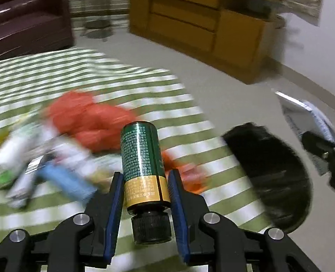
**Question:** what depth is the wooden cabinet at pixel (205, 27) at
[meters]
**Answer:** The depth is 1.470 m.

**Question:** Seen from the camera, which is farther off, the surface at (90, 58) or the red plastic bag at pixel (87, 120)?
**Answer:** The surface at (90, 58), by depth.

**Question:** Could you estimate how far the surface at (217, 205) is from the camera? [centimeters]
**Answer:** The depth is 18.1 cm.

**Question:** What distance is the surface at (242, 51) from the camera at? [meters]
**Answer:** About 1.389 m.

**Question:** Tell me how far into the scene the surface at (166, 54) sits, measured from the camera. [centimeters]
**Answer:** Approximately 172.3 cm.

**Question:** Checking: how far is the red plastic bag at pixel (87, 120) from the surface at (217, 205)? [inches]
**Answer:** Just about 5.6 in.

